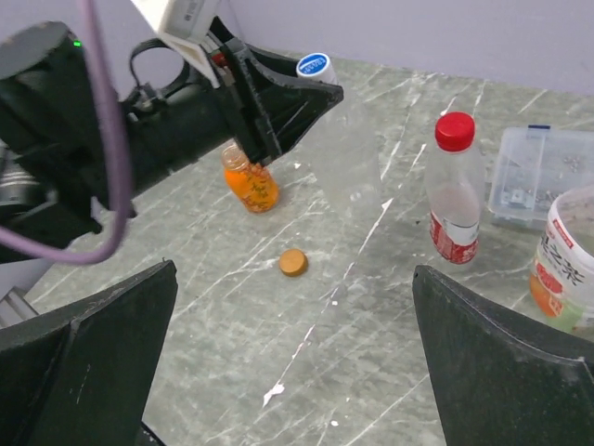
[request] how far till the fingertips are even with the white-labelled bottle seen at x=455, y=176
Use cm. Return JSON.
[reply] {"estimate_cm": 18.3}
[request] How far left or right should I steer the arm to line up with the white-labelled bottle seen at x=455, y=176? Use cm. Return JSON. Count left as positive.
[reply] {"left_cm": -13.8}
